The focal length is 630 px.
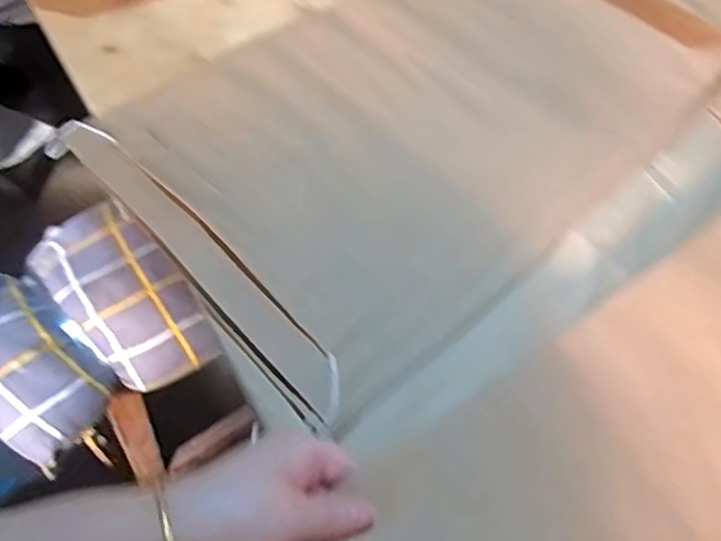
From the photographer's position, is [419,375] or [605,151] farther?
[605,151]

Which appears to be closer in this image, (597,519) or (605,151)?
(597,519)

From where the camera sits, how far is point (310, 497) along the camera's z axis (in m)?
0.34

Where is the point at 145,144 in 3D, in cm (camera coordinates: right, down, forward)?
(-18.6, -11.1, 57.1)

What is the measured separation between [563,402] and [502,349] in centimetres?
9.0

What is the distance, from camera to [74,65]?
65.2 centimetres

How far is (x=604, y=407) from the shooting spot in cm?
38.9

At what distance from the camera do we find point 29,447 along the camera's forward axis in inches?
26.26

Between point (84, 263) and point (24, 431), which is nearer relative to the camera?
point (24, 431)

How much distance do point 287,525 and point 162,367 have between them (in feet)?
1.39

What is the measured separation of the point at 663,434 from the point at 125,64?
0.60 meters

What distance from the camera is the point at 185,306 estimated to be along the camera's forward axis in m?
0.71

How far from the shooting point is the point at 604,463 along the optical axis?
376 millimetres

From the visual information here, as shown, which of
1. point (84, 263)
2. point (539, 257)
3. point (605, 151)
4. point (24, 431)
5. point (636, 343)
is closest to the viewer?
point (636, 343)

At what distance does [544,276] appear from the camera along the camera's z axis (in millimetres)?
501

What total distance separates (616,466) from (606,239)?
21.4cm

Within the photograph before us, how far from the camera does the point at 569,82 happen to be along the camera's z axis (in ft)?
2.06

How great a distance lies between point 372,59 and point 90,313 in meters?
0.40

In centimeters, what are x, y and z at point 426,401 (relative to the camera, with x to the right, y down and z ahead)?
(4.9, 9.4, 45.4)

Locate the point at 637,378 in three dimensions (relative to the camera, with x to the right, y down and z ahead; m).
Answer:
(0.183, 0.071, 0.399)

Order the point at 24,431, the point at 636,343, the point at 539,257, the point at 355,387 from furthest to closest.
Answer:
the point at 24,431
the point at 539,257
the point at 355,387
the point at 636,343

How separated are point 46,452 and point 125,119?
0.34m

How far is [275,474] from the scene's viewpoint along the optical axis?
338mm
